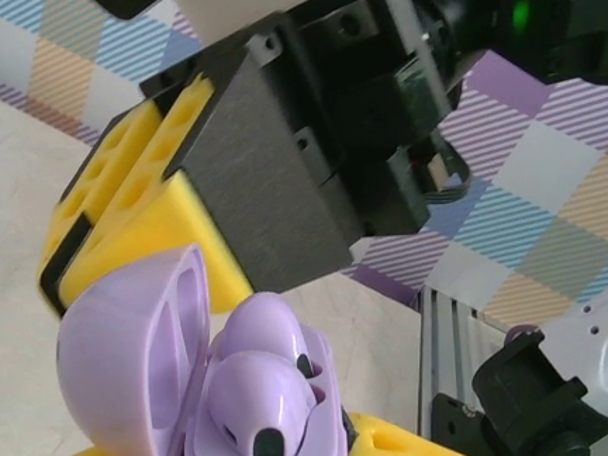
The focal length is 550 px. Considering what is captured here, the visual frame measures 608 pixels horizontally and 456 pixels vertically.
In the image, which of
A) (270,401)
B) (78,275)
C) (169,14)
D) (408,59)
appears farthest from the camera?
(169,14)

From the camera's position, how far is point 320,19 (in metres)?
0.144

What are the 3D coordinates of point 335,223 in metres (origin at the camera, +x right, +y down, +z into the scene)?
(0.008, -0.001, 0.144)

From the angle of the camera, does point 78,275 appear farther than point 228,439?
Yes

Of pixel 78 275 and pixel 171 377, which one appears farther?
pixel 78 275

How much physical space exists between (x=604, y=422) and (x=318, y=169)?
1.158ft

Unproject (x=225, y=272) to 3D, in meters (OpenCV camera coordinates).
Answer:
(-0.017, 0.010, 0.118)

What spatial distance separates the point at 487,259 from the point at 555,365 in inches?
13.36

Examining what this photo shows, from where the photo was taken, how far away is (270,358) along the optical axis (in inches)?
2.67

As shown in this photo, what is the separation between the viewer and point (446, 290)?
75.9cm

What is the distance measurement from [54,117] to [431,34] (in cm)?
71.2

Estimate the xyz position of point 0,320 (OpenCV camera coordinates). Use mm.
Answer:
(-236, 72, 411)

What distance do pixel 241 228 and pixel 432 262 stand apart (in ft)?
2.140

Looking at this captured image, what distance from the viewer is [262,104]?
12.8cm

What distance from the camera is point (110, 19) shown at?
2.300 feet

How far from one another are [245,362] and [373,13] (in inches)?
3.98

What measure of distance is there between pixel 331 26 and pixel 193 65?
0.046 meters

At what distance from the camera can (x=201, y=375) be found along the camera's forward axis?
0.078 m

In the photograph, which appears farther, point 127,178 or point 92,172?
point 92,172

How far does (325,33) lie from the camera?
0.145 m

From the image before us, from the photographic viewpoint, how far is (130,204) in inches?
4.82

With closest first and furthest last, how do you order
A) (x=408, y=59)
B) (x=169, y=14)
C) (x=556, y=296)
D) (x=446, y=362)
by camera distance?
1. (x=408, y=59)
2. (x=446, y=362)
3. (x=169, y=14)
4. (x=556, y=296)

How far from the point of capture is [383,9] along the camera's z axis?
13.6 cm
